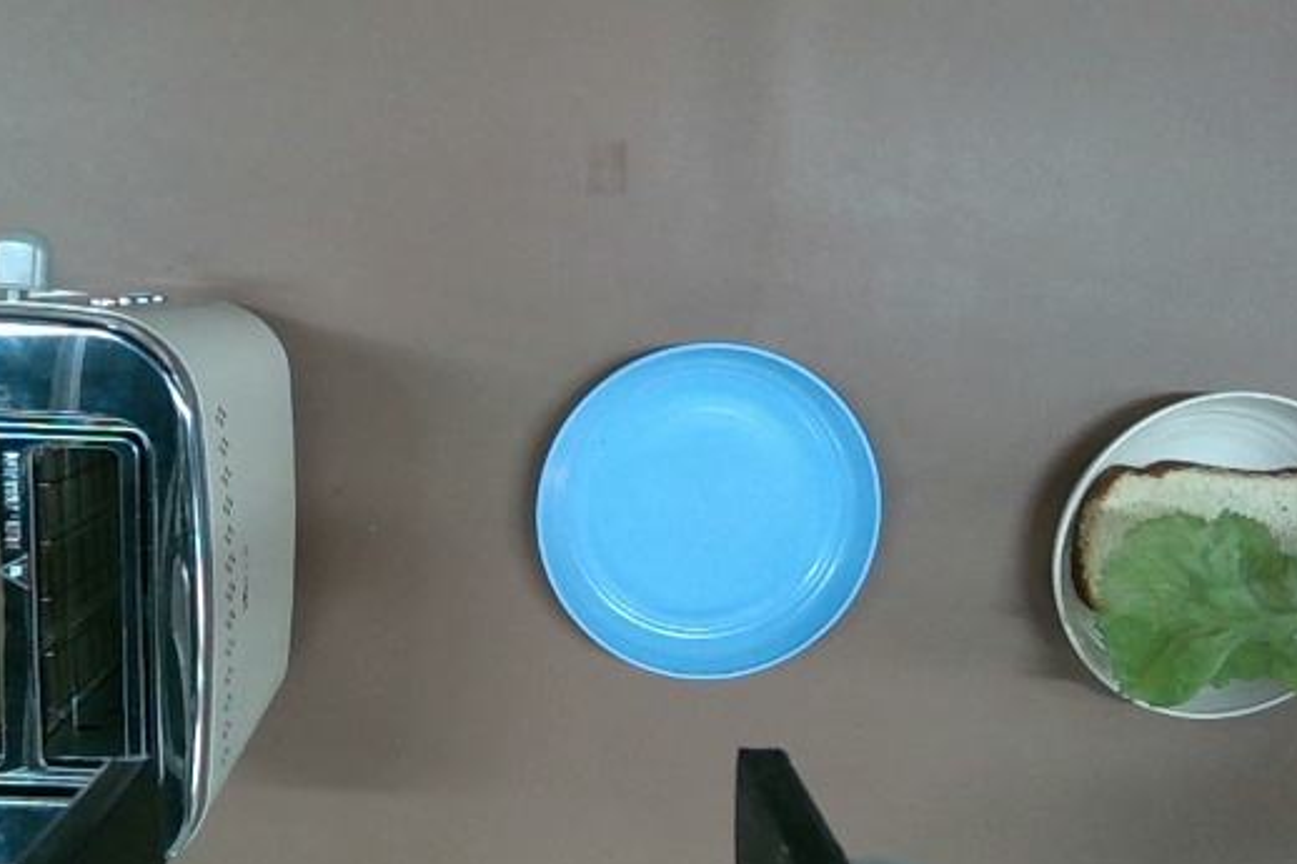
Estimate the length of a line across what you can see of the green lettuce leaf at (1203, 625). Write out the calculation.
Physical size: about 9.6 cm
Opposite edges: (1203, 519), (1203, 687)
Size in pixels = 687 - 519 = 168 px
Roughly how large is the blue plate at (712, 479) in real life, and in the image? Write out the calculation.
Physical size: about 20.0 cm
Opposite edges: (537, 510), (880, 510)
Size in pixels = 880 - 537 = 343 px
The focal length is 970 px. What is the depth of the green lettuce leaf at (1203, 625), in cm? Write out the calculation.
Depth = focal length * physical size / size in pixels = 970 * 9.6 / 168 = 55.4 cm
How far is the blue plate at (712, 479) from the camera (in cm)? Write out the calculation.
Depth = focal length * physical size / size in pixels = 970 * 20.0 / 343 = 56.6 cm
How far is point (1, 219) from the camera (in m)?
0.553
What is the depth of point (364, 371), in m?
0.567
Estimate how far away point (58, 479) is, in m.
0.415
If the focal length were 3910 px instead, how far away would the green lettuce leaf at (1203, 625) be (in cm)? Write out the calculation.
Depth = focal length * physical size / size in pixels = 3910 * 9.6 / 168 = 223.4 cm
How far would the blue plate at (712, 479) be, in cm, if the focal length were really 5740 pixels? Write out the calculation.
Depth = focal length * physical size / size in pixels = 5740 * 20.0 / 343 = 334.7 cm
